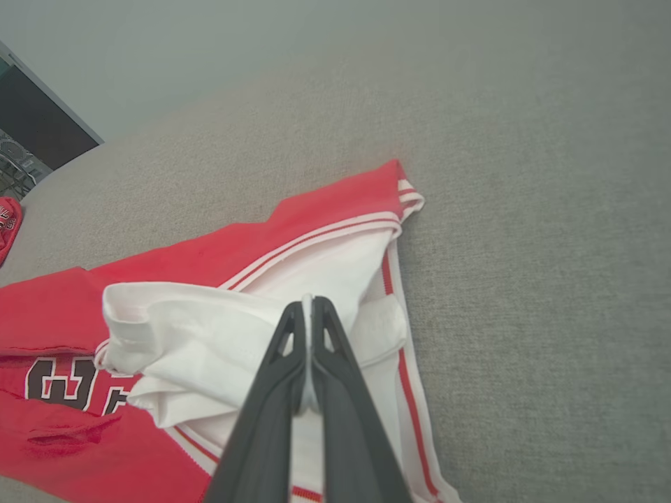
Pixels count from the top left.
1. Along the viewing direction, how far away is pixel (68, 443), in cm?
approx. 18.6 centimetres
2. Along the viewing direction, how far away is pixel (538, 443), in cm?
approx. 12.5 centimetres
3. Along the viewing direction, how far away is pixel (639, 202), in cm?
approx. 15.4 centimetres
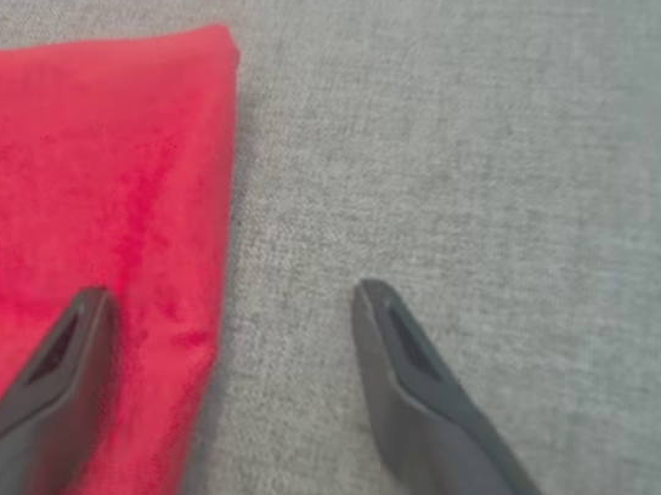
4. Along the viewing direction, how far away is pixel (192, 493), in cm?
approx. 9.0 centimetres
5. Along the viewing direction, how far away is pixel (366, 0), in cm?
approx. 13.0 centimetres
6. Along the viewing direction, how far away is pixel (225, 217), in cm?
approx. 10.2 centimetres
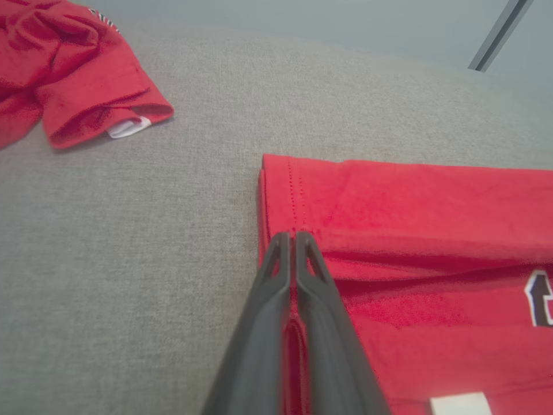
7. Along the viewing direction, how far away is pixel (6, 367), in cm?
approx. 10.4 centimetres
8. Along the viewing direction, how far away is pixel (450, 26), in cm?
approx. 60.9 centimetres
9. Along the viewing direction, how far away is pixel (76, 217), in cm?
approx. 13.9 centimetres
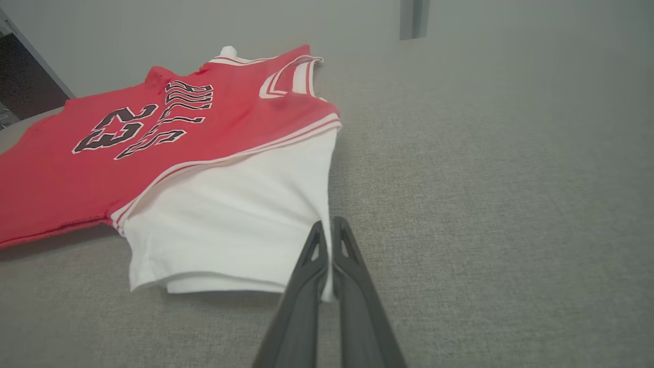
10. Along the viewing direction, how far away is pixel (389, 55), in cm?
approx. 31.8 centimetres
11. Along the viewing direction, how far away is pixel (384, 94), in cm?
approx. 24.8 centimetres
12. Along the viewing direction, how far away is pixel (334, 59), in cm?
approx. 33.6 centimetres
